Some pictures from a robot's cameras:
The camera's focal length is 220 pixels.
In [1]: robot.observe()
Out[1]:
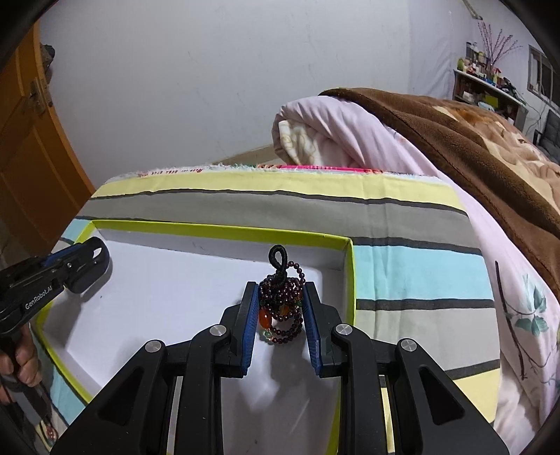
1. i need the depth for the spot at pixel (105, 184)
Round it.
About 31 cm.
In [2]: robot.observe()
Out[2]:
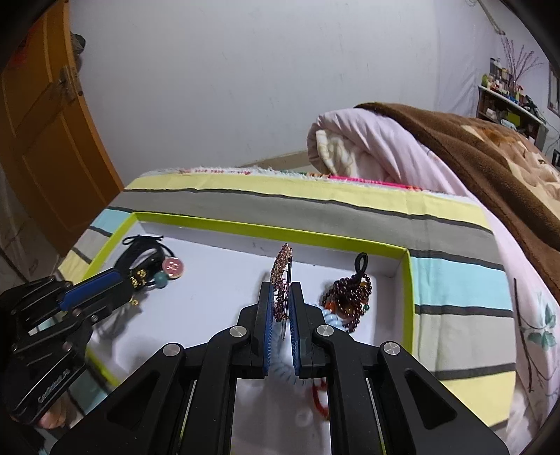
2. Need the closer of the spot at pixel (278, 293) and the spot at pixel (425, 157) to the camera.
The spot at pixel (278, 293).
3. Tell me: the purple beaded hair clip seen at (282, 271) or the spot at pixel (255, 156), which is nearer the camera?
The purple beaded hair clip seen at (282, 271).
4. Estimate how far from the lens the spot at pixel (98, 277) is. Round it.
About 11 cm.
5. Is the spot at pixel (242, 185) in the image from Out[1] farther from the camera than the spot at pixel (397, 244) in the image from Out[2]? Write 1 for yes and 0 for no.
1
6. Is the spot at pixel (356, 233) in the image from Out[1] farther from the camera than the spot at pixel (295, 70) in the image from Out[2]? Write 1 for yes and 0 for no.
0
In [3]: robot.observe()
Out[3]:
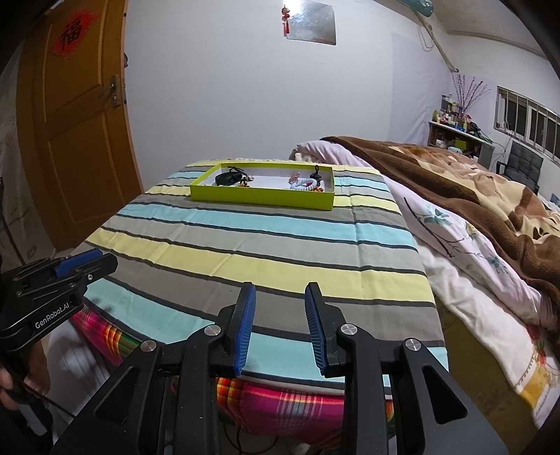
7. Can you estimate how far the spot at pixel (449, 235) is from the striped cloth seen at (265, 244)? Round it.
About 42 cm.
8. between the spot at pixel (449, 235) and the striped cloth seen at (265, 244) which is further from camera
The spot at pixel (449, 235).
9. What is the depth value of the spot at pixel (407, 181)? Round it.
About 62 cm.
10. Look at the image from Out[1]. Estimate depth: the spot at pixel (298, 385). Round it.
About 10 cm.
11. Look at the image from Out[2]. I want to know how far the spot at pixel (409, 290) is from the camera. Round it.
About 11 cm.
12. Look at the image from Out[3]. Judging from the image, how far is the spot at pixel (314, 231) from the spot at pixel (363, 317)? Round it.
About 15 cm.
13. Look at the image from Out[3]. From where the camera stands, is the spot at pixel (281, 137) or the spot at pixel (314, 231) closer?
The spot at pixel (314, 231).
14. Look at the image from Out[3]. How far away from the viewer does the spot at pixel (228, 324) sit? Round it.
About 8 cm.
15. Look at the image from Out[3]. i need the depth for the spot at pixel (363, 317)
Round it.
About 19 cm.
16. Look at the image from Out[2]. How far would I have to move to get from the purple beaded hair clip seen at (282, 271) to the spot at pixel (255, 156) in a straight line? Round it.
About 114 cm.
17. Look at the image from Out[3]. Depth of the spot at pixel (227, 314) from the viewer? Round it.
About 9 cm.
